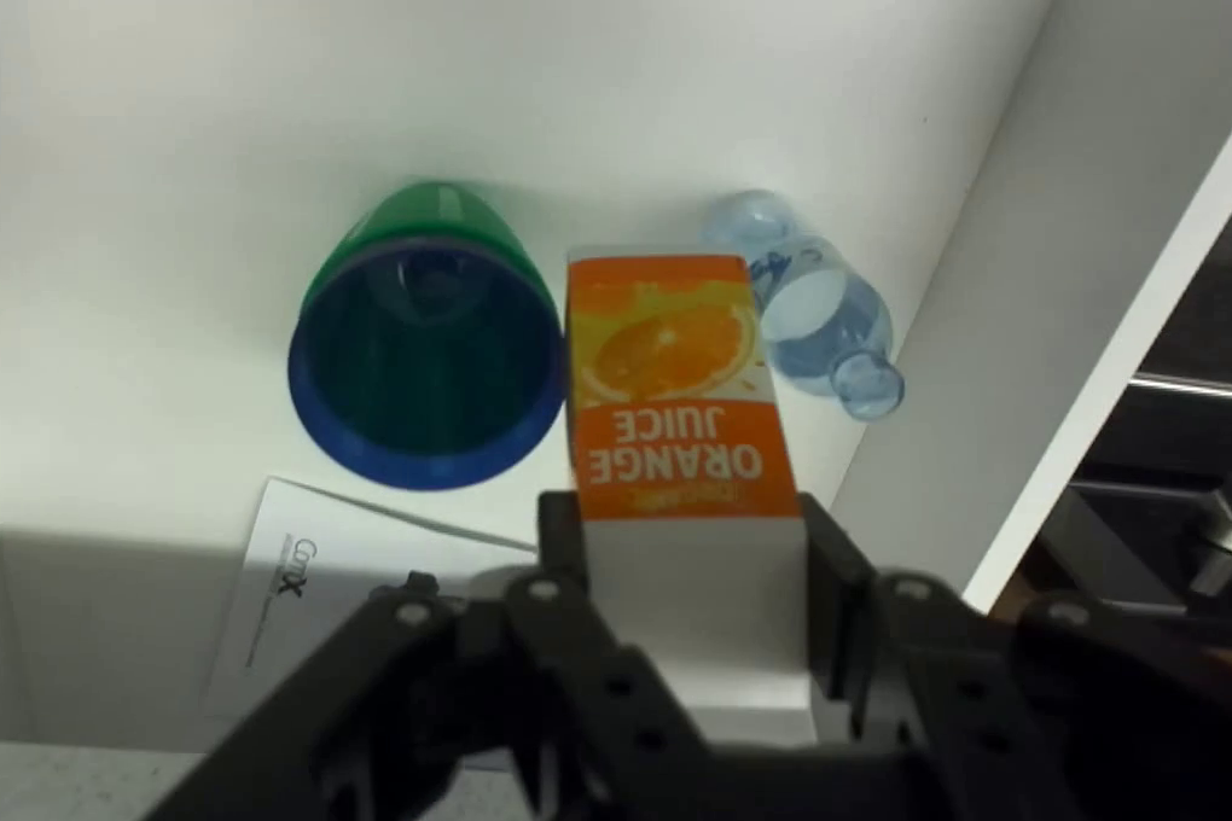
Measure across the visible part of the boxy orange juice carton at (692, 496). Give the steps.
Actual size ≈ 3.8 cm
Edges: (582, 513), (793, 482)
Size in pixels = sqrt((793 - 582)^2 + (513 - 482)^2) = 213 px
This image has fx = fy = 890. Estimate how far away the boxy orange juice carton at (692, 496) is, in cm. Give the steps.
Depth = focal length * actual size / size in pixels = 890 * 3.8 / 213 = 15.9 cm
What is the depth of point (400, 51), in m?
0.289
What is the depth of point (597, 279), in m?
0.189
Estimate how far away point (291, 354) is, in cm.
23.7
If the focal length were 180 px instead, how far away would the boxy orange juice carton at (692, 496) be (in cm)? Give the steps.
Depth = focal length * actual size / size in pixels = 180 * 3.8 / 213 = 3.2 cm
